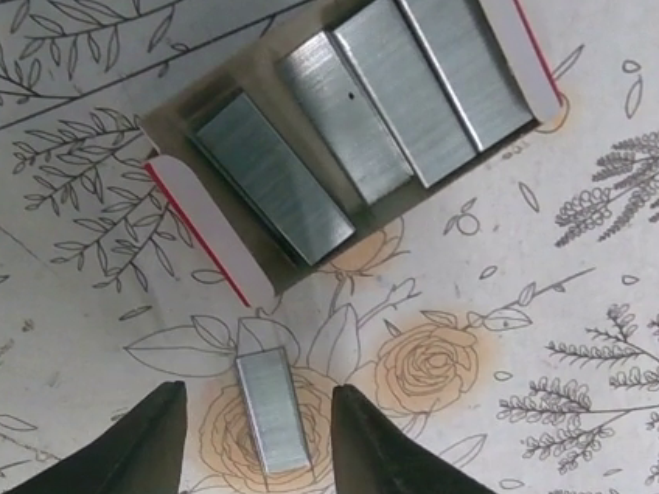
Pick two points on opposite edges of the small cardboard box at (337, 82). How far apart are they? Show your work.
Real size ≈ 4.4 cm
Edge pixels: (294, 16), (417, 202)
Size in pixels = √((417 − 294)² + (202 − 16)²) = 223 px
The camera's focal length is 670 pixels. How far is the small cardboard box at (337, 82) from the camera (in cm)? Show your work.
Distance = focal length × real size / size in pixels = 670 × 4.4 / 223 = 13.2 cm
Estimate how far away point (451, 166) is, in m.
0.13
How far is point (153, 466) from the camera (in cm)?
10.5
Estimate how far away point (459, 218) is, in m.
0.15
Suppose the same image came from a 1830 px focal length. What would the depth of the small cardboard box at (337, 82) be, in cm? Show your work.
Distance = focal length × real size / size in pixels = 1830 × 4.4 / 223 = 36.1 cm
